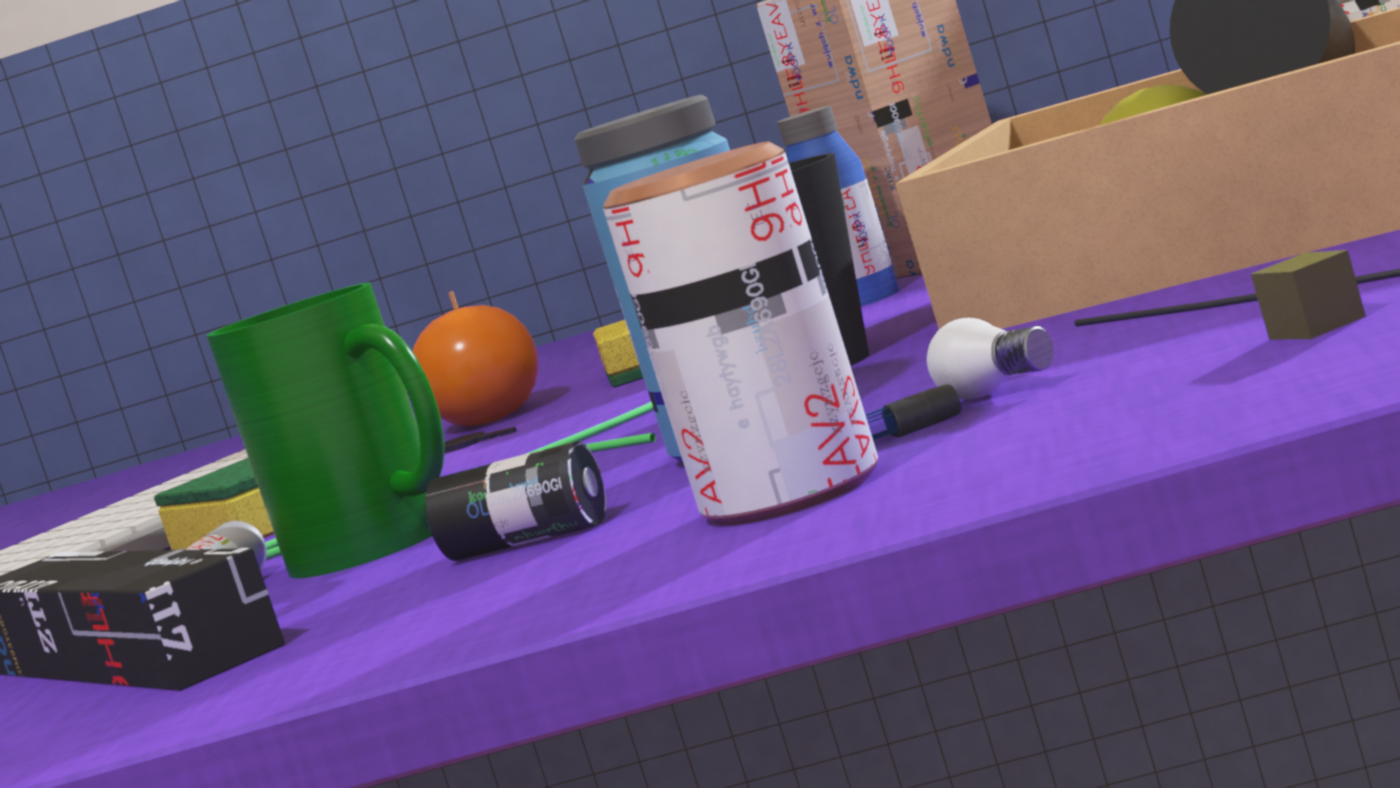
> distance camera pixel (929, 520)
Give it in centimeters.
79.8
> How far is the battery @ (516, 501) from where the picture was taken? Give it in centimeters.
95.8
> What's the distance to the mug @ (1255, 39) from the camera position? Give it in centimeters.
115.4
> Distance of the can @ (742, 335) from camera < 70 centimeters? (yes/no)
no
> Estimate the distance from the camera to the plug @ (914, 412). Give it in centimeters.
94.9
> What is the direct line distance between the can @ (742, 335) and pixel (1095, 389)? Give it in centimeters.
14.5
> Is pixel (1269, 66) or pixel (1095, 389) the nearer one?
pixel (1095, 389)
